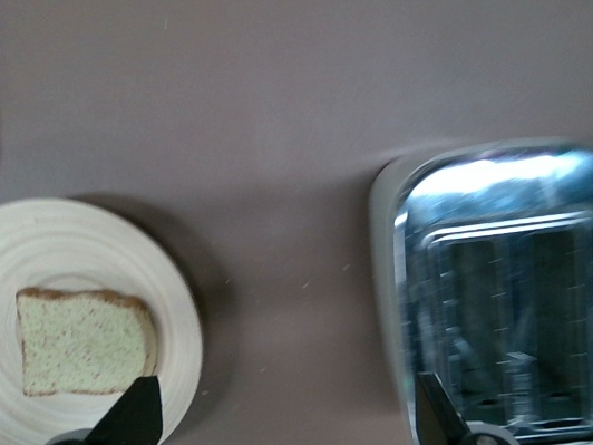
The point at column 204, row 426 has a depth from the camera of 511 mm.
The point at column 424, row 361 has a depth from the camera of 286 mm.
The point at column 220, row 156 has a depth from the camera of 462 mm.
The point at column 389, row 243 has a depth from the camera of 286 mm.
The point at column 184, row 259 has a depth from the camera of 483 mm.
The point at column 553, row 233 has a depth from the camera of 293 mm.
